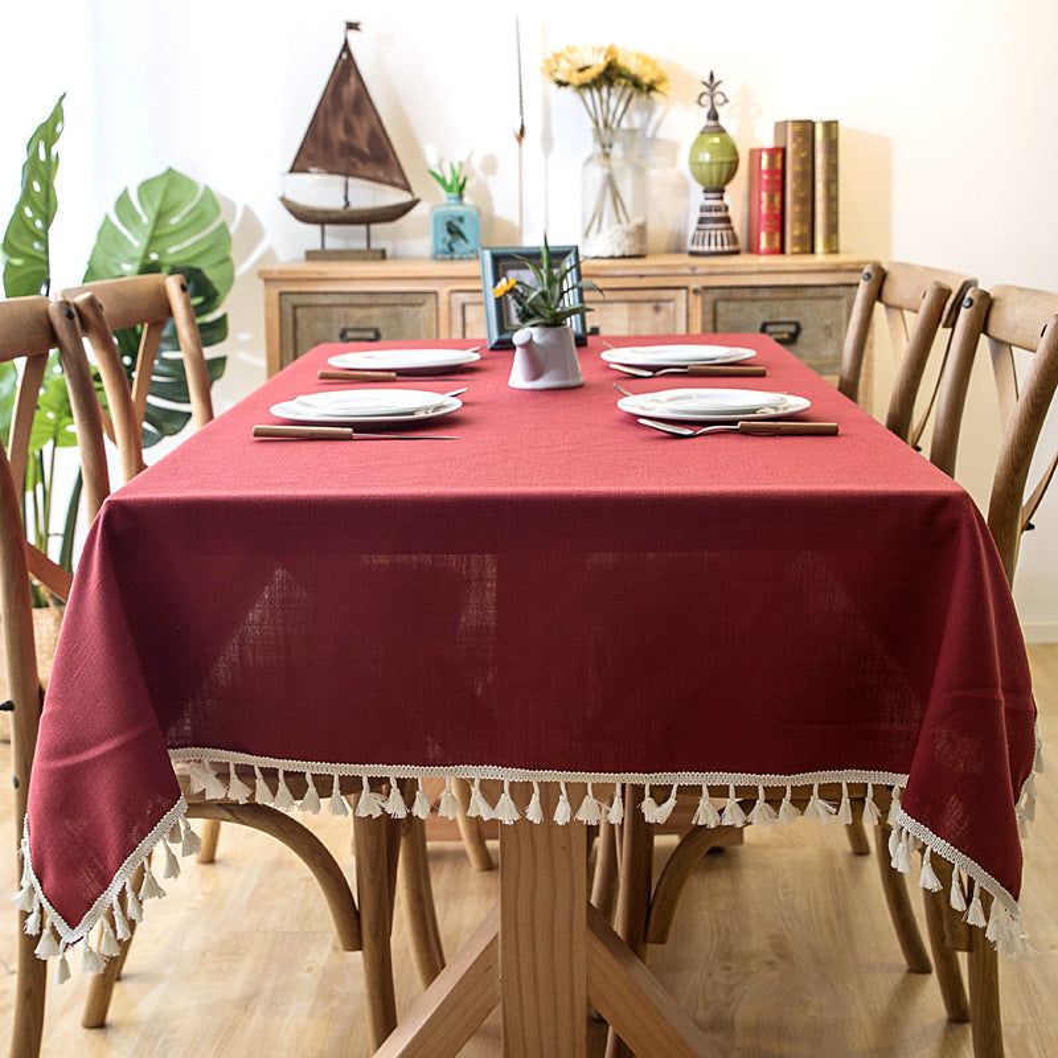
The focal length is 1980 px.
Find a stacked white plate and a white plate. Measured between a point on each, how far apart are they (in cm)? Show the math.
Stacked white plate: at (713, 405), depth ≈ 239.6 cm
White plate: at (369, 418), depth ≈ 237.7 cm
Offset in the image plane ≈ 41.4 cm
Depth offset = 239.6 - 237.7 = 1.9 cm
Total distance = √(offset in the image plane² + depth offset²) = √(41.4² + 1.9²) = 41.4 cm
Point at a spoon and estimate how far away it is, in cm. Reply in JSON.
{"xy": [747, 427], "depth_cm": 230.8}
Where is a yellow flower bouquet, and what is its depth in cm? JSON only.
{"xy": [612, 142], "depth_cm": 413.2}
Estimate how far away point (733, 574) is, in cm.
203.5
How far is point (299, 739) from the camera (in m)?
2.112
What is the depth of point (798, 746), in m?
2.082
